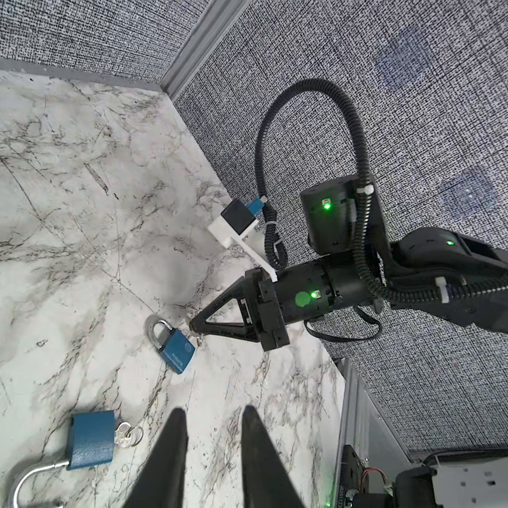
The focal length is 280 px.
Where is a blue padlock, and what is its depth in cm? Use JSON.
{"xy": [176, 350], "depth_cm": 32.8}
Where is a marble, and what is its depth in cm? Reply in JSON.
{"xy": [6, 205], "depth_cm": 27.5}
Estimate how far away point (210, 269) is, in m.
0.456
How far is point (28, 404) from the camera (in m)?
0.224
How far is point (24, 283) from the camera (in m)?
0.258
